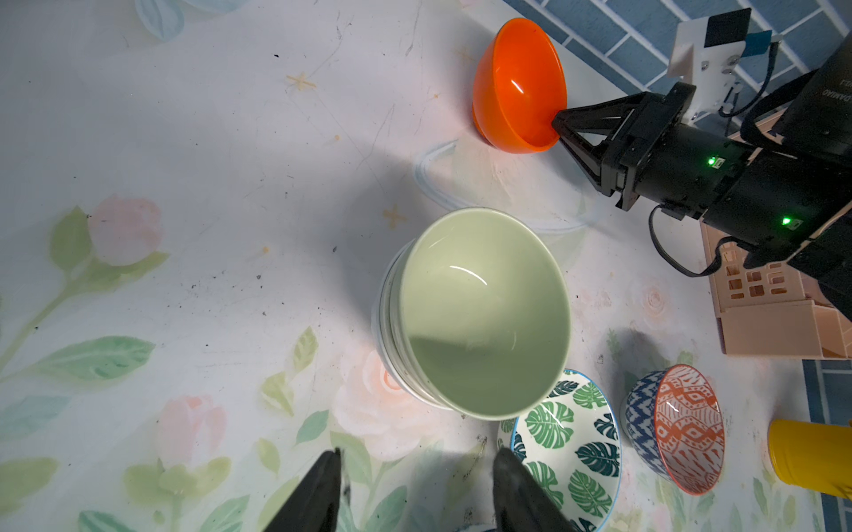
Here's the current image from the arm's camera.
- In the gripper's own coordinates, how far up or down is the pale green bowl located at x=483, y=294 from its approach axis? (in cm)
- 2.1 centimeters down
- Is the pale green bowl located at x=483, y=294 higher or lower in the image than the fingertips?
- higher
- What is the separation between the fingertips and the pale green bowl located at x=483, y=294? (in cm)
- approx. 14.5 centimeters
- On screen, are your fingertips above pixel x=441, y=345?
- no
